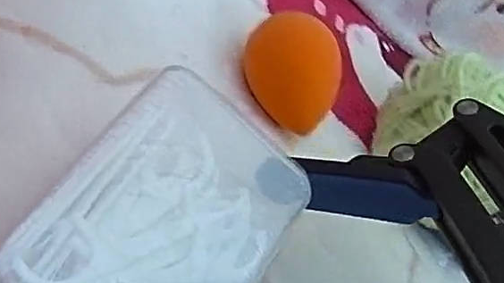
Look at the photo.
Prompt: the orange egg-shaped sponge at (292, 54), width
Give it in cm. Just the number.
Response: 4.3

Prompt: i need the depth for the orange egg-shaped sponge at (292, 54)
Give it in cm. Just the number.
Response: 24.9

